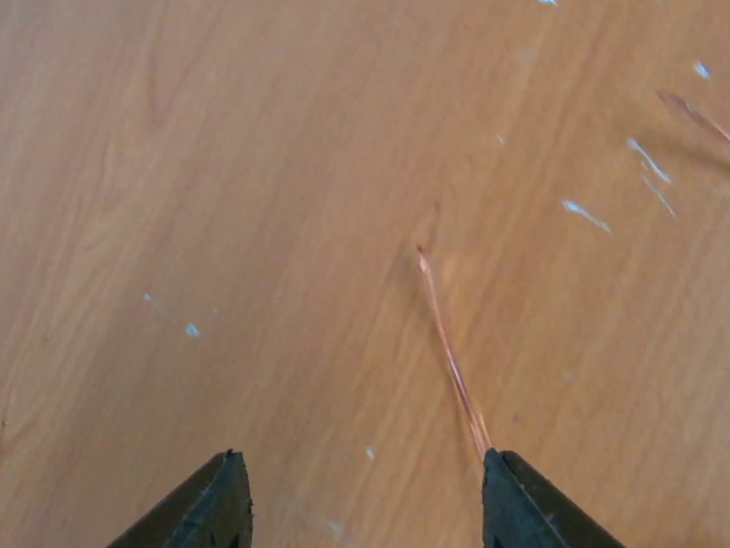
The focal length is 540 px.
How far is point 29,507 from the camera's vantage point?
0.944 feet

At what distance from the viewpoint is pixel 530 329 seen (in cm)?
21.0

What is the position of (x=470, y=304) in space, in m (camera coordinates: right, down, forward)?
(0.043, 0.013, 0.220)

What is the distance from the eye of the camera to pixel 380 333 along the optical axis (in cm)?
23.1

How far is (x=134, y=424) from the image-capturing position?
0.887 feet

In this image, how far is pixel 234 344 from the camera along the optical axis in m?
0.256

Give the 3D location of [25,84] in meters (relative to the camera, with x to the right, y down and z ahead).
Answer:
(-0.214, -0.120, 0.338)

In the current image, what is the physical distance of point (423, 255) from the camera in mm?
230

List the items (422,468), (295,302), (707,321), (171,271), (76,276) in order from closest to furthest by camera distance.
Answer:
(707,321) < (422,468) < (295,302) < (171,271) < (76,276)

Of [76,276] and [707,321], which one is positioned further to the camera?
[76,276]

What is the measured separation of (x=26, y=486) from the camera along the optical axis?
0.953ft

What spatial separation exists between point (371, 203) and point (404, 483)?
121 mm

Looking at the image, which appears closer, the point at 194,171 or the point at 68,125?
the point at 194,171

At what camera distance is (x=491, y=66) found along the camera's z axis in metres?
0.231

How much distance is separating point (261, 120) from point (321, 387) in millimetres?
135

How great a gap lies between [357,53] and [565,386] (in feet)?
0.572

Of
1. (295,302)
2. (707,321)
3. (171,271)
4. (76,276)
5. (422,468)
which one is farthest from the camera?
(76,276)

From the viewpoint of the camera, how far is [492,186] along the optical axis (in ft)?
0.734

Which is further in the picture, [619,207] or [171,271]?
[171,271]

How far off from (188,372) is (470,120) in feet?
0.582

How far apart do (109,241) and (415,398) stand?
19.0cm

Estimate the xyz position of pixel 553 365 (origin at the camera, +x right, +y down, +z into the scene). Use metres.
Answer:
(0.072, 0.035, 0.205)

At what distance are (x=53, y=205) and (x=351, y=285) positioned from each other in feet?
0.649
